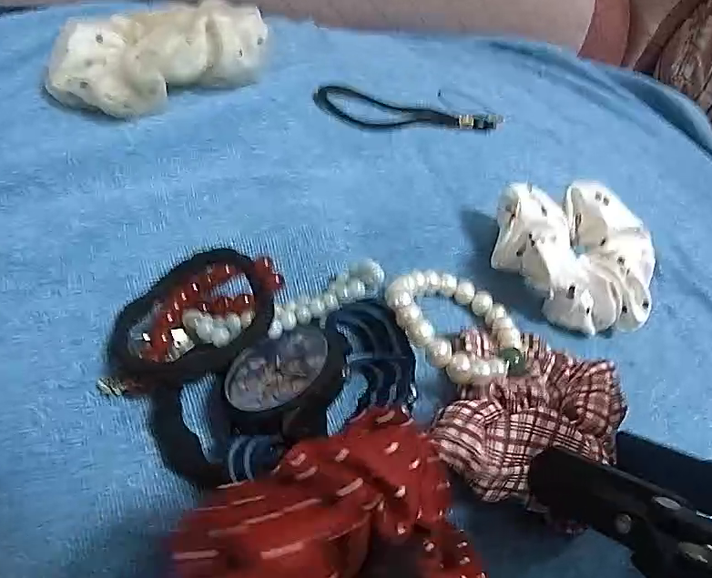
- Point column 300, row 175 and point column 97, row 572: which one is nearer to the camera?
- Point column 97, row 572.
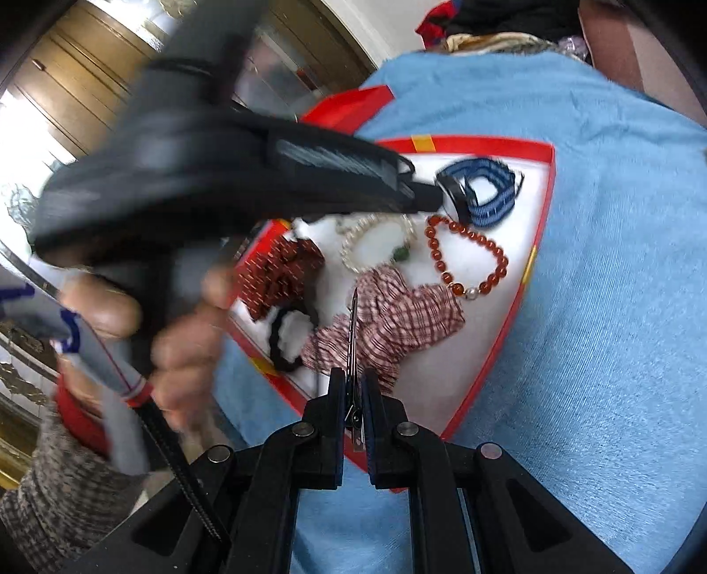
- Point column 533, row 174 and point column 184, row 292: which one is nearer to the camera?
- Point column 184, row 292.
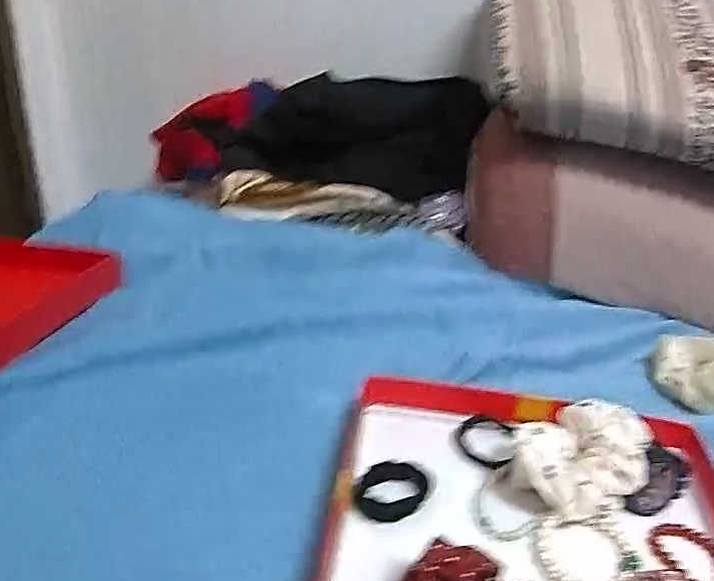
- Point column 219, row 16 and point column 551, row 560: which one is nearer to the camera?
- Point column 551, row 560.
